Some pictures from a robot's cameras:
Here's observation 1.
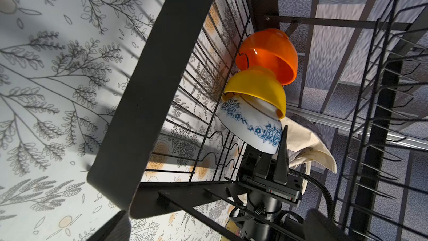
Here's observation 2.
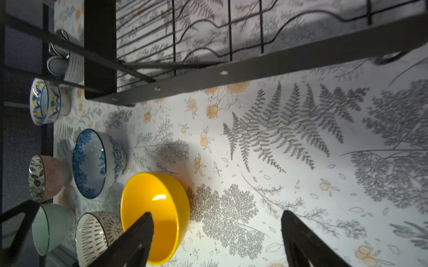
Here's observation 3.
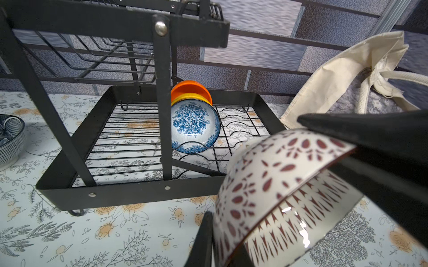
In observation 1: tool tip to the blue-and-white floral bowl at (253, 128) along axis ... 143 mm
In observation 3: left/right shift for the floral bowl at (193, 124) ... left: 50 mm
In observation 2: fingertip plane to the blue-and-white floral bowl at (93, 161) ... 191 mm
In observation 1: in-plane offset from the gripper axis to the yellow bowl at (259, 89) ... right: 61 mm; up: 4 mm
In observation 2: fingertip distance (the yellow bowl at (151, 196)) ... 193 mm
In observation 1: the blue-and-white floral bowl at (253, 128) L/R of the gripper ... right
